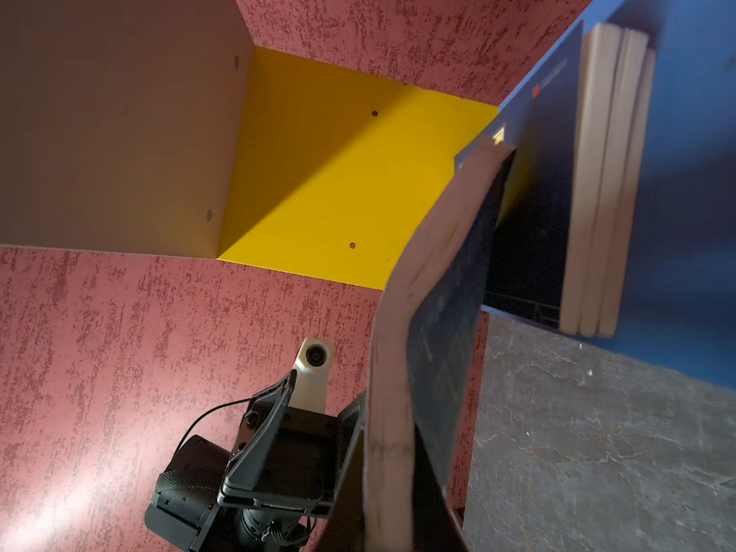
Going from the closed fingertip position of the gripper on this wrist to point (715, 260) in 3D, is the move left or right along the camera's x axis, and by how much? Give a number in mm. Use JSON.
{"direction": "right", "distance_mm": 118}

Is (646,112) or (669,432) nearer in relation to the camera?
(646,112)

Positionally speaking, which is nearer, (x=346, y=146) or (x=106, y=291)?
(x=346, y=146)

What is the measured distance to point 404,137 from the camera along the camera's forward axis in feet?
1.035

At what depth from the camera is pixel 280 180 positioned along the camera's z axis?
309mm

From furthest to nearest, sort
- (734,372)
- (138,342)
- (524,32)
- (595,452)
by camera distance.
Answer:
1. (138,342)
2. (524,32)
3. (595,452)
4. (734,372)

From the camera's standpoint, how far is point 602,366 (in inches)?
12.09

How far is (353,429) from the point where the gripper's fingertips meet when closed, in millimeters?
178

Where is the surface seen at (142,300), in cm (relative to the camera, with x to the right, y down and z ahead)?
(-41.9, 4.2, 59.9)

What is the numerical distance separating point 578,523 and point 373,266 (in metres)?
0.321

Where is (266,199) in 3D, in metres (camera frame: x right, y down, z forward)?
(-0.099, -0.071, 0.309)

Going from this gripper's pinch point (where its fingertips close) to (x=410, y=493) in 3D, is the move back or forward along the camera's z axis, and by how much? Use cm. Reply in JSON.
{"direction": "back", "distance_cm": 3.0}

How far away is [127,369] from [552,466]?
27.50 inches

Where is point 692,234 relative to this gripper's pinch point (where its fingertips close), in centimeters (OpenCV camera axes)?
(11.8, -6.3, 1.4)

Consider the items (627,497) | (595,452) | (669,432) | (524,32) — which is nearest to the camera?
(669,432)

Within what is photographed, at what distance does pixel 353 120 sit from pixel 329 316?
0.380 metres

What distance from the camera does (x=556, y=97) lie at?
154 mm

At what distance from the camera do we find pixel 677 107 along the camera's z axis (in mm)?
121

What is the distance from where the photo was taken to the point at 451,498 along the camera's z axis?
0.614 m

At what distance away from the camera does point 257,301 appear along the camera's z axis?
610mm

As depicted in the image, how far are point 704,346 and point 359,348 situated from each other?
21.30 inches

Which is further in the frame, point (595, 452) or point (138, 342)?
point (138, 342)

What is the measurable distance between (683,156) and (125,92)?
0.258 meters

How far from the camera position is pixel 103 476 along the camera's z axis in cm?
57.9

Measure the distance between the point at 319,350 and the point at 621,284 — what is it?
0.265m

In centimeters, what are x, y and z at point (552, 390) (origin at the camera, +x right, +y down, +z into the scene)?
(22.9, 13.2, 37.6)

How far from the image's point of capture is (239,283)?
61.0 cm
